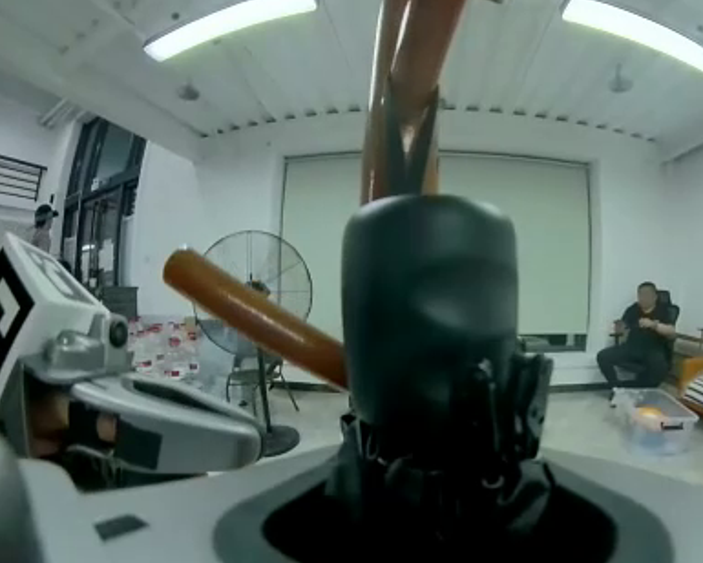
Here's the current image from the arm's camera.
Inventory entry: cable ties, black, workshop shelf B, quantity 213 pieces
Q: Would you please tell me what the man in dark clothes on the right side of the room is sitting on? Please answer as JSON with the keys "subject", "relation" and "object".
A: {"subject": "man in dark clothes", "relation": "sitting on", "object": "chair"}
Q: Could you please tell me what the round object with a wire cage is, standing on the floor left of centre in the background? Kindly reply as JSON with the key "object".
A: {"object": "pedestal fan"}
Q: Please give distance of the point @ (428, 329) from the spot at (501, 83).
A: Roughly 2.93 m in a straight line.
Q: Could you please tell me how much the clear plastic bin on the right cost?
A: Sorry, the photo can't show that.
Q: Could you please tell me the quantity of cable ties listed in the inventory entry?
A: The entry lists 213 pieces of cable ties.
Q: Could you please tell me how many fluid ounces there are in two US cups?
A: There are 16 US fluid ounces in two US cups.
